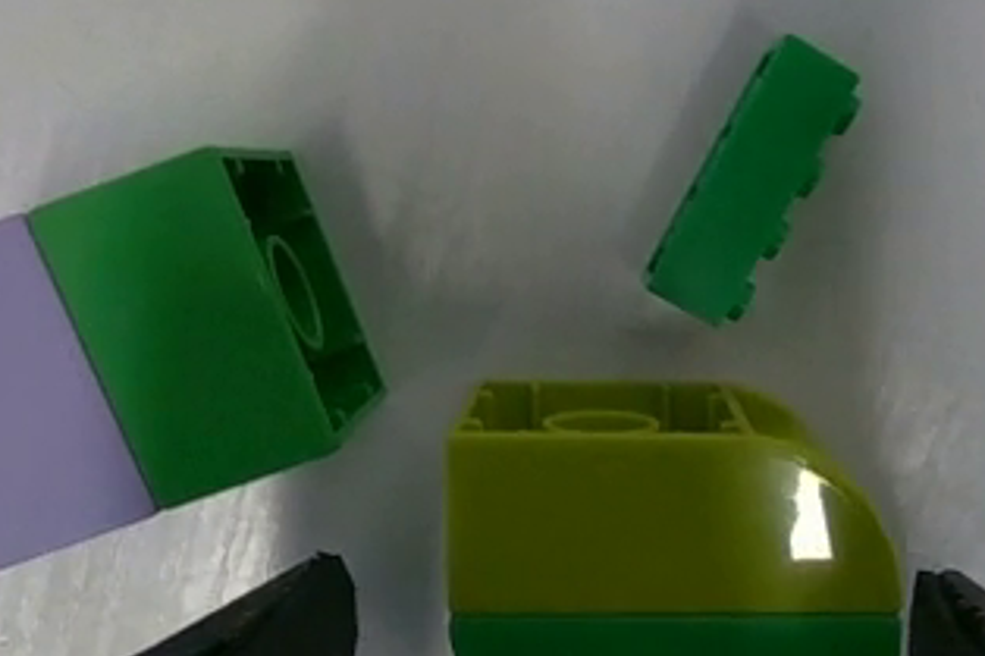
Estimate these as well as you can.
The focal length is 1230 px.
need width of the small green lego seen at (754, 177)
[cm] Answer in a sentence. Edge to edge, the small green lego seen at (754, 177) spans 1.1 cm.
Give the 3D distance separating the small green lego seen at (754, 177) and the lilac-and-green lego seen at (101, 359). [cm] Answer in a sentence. The vector from the small green lego seen at (754, 177) to the lilac-and-green lego seen at (101, 359) has a length of 7.0 cm.
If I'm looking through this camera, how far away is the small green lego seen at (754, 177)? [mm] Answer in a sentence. The depth of the small green lego seen at (754, 177) is 135 mm.
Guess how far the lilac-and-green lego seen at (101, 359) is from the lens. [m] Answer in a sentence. The range from the camera to the lilac-and-green lego seen at (101, 359) is 0.118 m.
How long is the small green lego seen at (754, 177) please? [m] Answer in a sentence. The estimate for the length of the small green lego seen at (754, 177) is 0.032 m.
